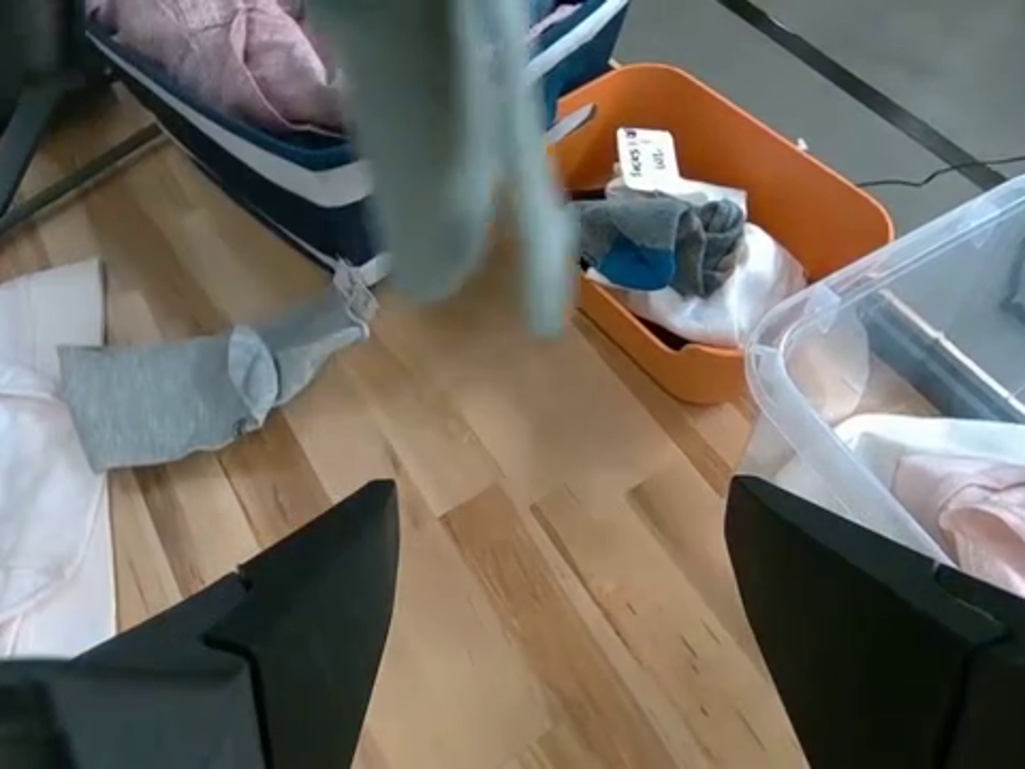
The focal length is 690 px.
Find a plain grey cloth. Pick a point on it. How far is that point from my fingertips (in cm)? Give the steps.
Where the fingertips would meet: at (575, 505), depth ≈ 10.9 cm
Plain grey cloth: at (163, 396), depth ≈ 40.0 cm
Forward = object depth - fingertip depth = 40.0 - 10.9 = 29.1 cm
Right of the fingertips ≈ -21.2 cm
Down from the fingertips ≈ -1.4 cm
Distance = √(forward² + right² + down²) = √(29.1² + (-21.2)² + (-1.4)²) = 36.0 cm
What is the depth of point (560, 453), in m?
0.39
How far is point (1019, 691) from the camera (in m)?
0.05
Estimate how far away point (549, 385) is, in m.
0.41
